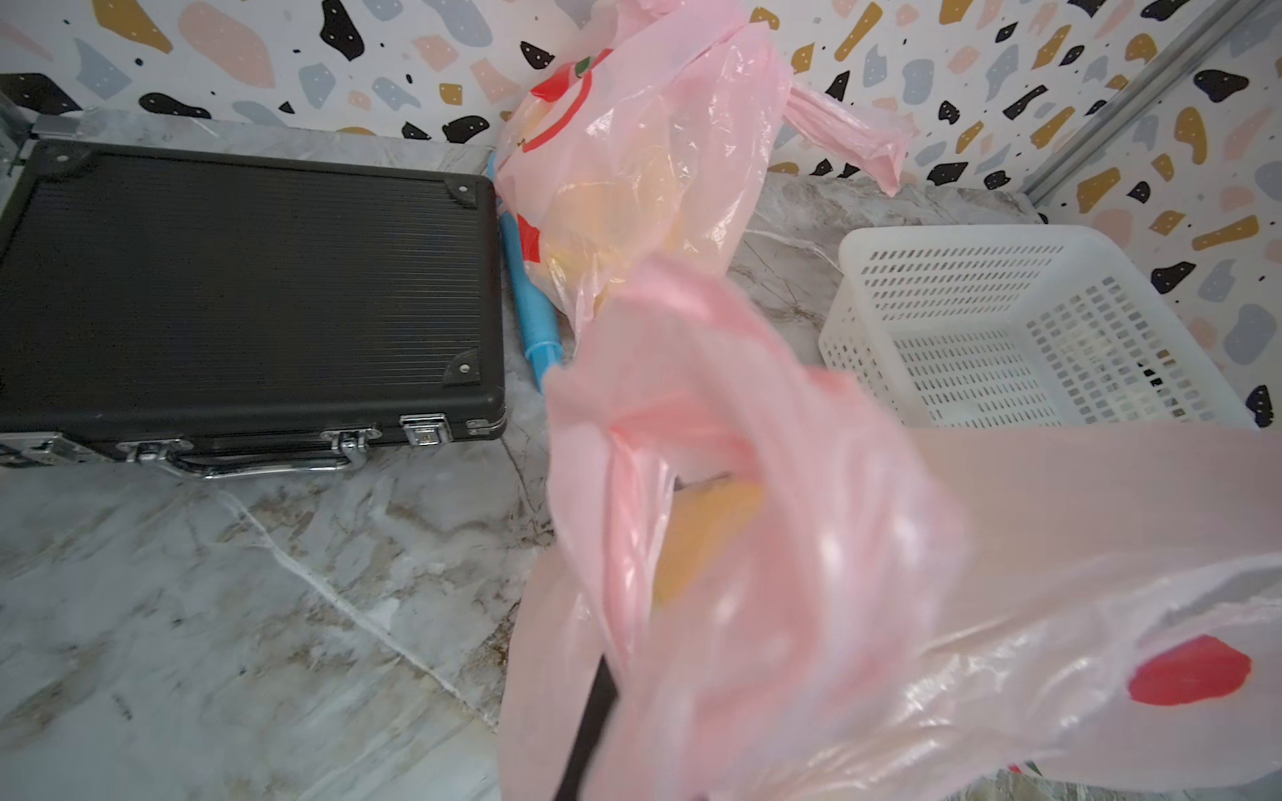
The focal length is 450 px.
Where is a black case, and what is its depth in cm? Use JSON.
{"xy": [247, 310], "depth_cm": 28.0}
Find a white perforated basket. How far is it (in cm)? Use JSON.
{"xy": [990, 326], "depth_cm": 51.1}
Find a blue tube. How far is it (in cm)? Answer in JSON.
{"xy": [541, 335], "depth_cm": 35.1}
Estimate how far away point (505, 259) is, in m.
0.393
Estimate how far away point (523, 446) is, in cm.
34.6
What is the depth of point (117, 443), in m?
0.240
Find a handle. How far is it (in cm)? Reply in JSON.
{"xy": [349, 443], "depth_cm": 27.9}
